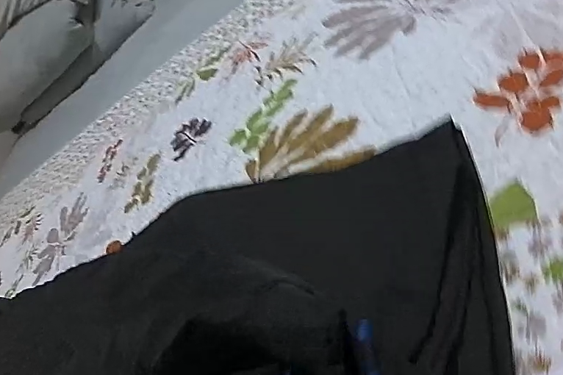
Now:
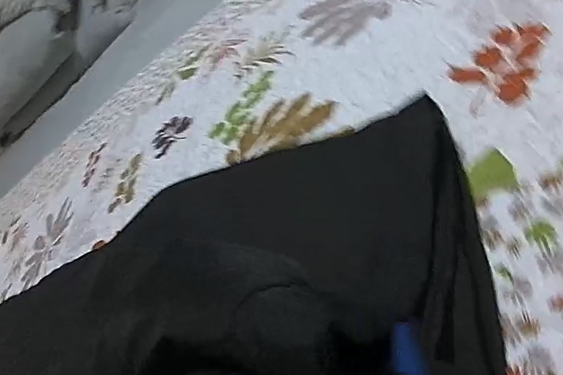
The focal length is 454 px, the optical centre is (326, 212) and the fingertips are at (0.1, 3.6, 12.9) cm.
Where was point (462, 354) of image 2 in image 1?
out of view
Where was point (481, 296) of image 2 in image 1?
[495, 330]
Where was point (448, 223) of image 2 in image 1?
[464, 250]
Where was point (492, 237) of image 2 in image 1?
[510, 272]
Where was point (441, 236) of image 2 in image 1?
[455, 261]
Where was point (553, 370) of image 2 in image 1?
out of view
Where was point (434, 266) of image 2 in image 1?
[443, 291]
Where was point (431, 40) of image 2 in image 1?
[455, 59]
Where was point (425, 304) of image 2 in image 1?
[433, 330]
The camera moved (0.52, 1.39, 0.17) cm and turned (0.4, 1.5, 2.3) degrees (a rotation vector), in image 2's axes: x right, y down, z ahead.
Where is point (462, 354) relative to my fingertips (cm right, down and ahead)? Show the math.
Match in image 1: out of view, so can't triangulate
Depth by eye ≈ 15.9 cm
Right of the camera ≈ 5.1 cm
Down from the camera ≈ 5.3 cm
Offset = (right, down, depth) − fingertips = (5.1, 5.3, 15.9) − (0.1, 3.6, 12.9) = (5.0, 1.7, 3.0) cm
Between the fingers? no
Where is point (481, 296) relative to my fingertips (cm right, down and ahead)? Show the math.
Match in image 1: (495, 330)
Lens distortion: too large to triangulate
Depth by eye ≈ 17.3 cm
Right of the camera ≈ 6.2 cm
Down from the camera ≈ 3.4 cm
Offset = (right, down, depth) − fingertips = (6.2, 3.4, 17.3) − (0.1, 3.6, 12.9) = (6.1, -0.2, 4.4) cm
Between the fingers? no
